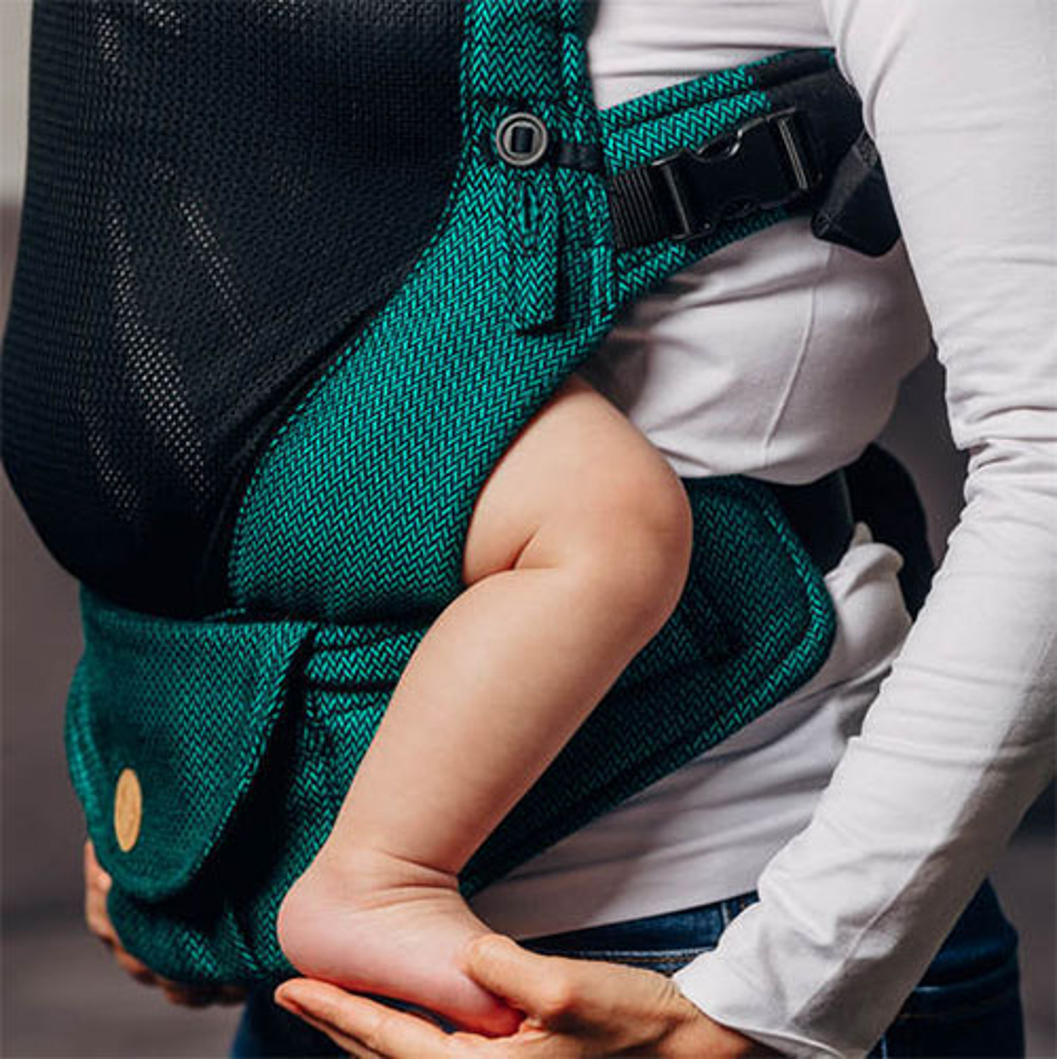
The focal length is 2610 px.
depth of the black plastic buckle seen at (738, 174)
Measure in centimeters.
96.9 centimeters
